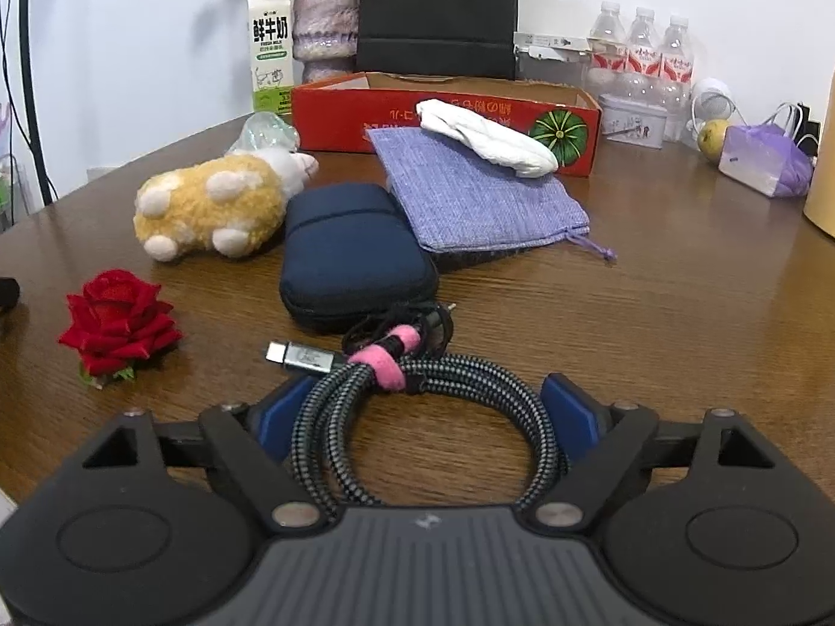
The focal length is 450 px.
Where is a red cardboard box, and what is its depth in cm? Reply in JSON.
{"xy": [333, 114], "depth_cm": 44.9}
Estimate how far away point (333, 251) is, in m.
0.212
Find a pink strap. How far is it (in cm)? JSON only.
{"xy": [390, 377], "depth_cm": 15.9}
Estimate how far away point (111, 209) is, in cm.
34.3
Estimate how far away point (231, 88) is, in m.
0.858
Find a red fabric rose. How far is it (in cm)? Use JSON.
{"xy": [119, 320], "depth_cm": 16.0}
